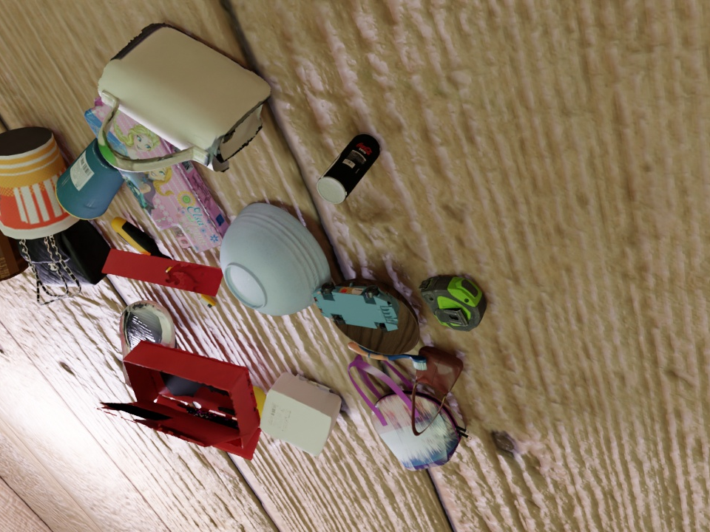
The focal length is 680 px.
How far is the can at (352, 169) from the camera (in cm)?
65.8
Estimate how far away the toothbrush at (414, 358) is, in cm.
85.6
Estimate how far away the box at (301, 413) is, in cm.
105.1
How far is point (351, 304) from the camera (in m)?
0.761
